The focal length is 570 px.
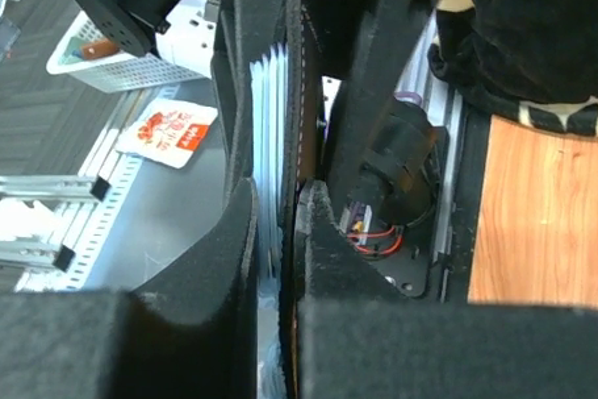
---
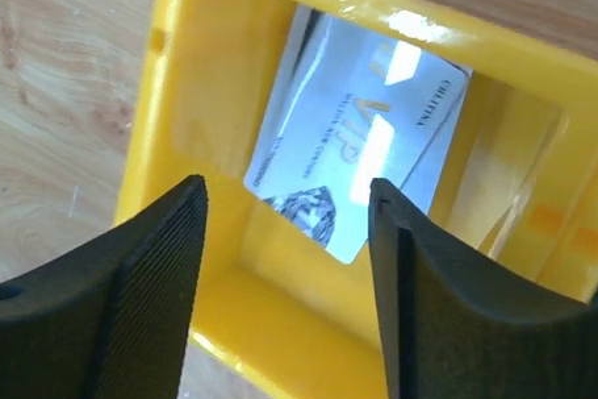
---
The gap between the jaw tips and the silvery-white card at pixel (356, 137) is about 6 centimetres.
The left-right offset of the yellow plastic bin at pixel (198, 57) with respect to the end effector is 3 centimetres left.
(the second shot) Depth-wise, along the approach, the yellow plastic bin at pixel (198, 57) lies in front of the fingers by 4 centimetres.
